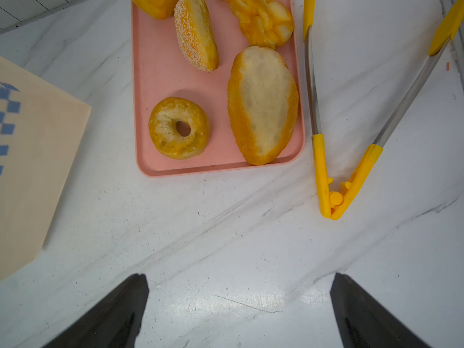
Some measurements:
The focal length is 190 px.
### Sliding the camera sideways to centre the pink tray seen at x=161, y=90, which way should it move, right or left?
left

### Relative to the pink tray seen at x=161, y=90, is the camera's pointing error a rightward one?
yes

